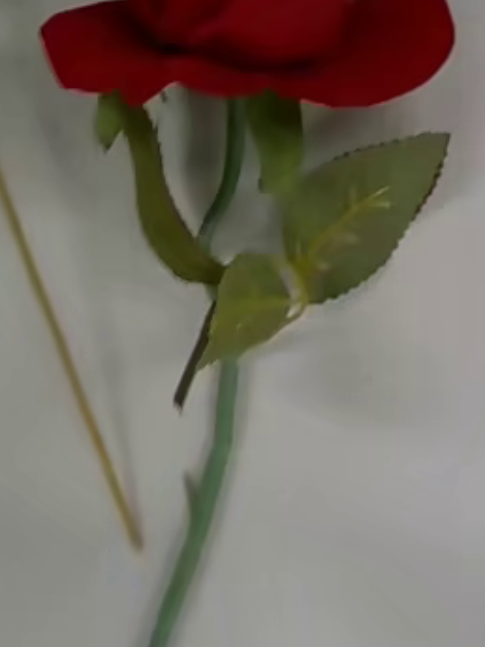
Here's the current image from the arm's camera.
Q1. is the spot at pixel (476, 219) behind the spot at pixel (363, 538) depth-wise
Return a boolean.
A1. false

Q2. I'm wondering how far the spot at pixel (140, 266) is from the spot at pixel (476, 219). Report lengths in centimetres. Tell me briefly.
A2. I get 9.4 cm.

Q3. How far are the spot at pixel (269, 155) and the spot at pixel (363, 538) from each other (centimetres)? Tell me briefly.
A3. Around 11.6 cm.

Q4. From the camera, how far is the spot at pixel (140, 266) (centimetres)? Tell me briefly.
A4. 21.9 cm.

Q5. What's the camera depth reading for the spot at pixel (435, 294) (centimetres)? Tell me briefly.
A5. The camera is 20.3 cm from the spot at pixel (435, 294).

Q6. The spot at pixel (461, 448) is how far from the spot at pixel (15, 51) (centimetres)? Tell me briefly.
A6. Looks like 17.1 cm.

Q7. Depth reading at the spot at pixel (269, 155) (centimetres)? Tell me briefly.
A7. It's roughly 19.3 cm from the lens.

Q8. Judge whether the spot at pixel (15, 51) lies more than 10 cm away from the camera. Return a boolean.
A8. true

